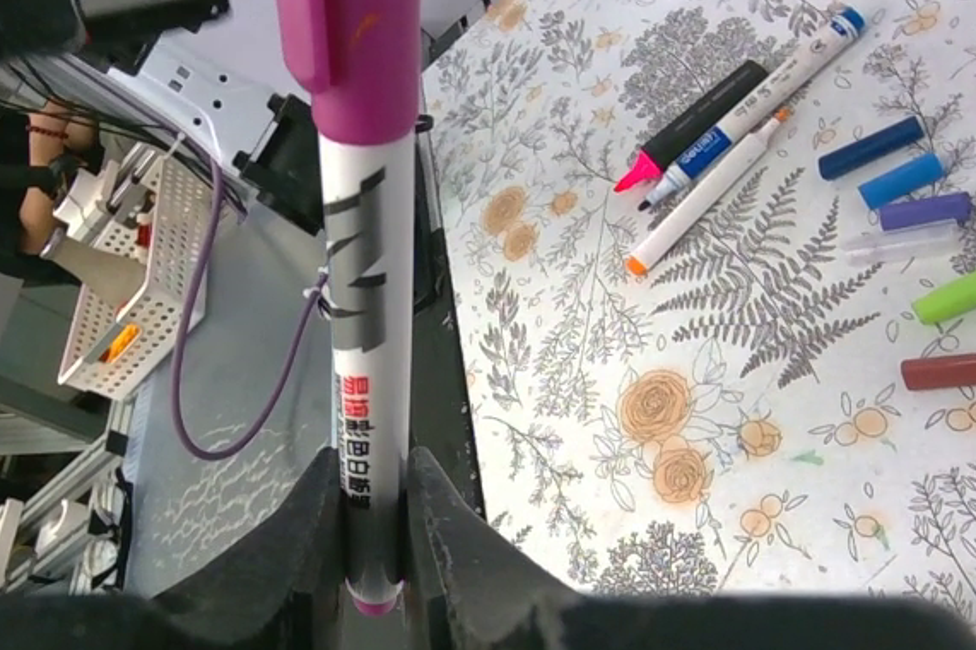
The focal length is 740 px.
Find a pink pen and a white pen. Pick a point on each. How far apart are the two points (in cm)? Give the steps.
Pink pen: pixel (364, 77), depth ~ 7.5 cm
White pen: pixel (747, 153), depth ~ 38.8 cm
Gap across the image ~ 21.3 cm
Depth gap = 38.8 - 7.5 = 31.3 cm
Total distance = sqrt(gap across the image**2 + depth gap**2) = sqrt(21.3**2 + 31.3**2) = 37.9 cm
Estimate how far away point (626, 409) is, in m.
0.39
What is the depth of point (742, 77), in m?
0.41
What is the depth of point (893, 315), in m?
0.31
